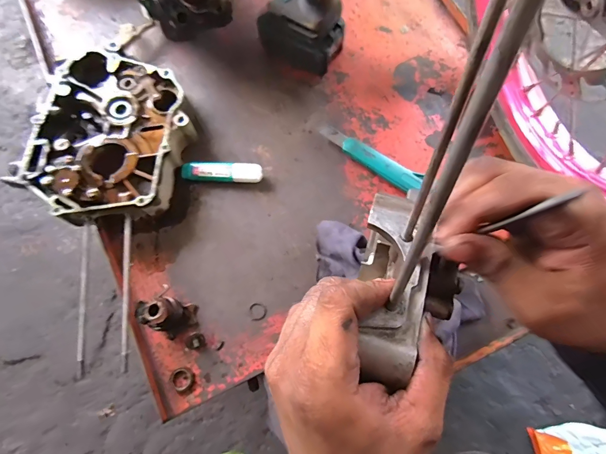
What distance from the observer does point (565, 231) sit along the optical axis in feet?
0.506

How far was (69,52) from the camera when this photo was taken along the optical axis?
55.6 cm

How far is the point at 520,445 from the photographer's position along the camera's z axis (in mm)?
512

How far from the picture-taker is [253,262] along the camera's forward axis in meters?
0.448

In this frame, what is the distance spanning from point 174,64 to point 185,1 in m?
0.113

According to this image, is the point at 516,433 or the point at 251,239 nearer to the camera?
the point at 251,239

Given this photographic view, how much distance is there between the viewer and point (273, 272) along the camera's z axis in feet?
1.462

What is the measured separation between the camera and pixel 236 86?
1.747ft

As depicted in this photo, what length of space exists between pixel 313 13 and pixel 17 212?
638mm

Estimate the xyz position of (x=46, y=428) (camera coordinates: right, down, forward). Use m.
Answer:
(-0.402, 0.317, 0.577)

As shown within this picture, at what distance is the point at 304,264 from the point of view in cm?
44.5

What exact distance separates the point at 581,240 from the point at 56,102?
566mm

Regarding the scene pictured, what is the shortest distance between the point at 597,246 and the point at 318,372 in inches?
5.38

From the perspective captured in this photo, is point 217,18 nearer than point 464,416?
Yes

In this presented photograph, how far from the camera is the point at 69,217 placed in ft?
1.414

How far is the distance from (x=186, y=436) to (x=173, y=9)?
2.003ft

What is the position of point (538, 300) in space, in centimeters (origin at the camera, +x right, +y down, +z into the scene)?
(11.6, 3.6, 16.8)

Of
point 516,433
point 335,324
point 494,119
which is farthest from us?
point 516,433

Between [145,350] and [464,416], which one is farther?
[464,416]

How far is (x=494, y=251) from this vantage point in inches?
6.73

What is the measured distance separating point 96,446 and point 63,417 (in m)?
0.071

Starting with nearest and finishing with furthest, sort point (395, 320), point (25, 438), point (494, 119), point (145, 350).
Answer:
1. point (395, 320)
2. point (145, 350)
3. point (494, 119)
4. point (25, 438)

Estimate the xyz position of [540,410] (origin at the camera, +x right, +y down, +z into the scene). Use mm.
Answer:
(366, 283, 524)
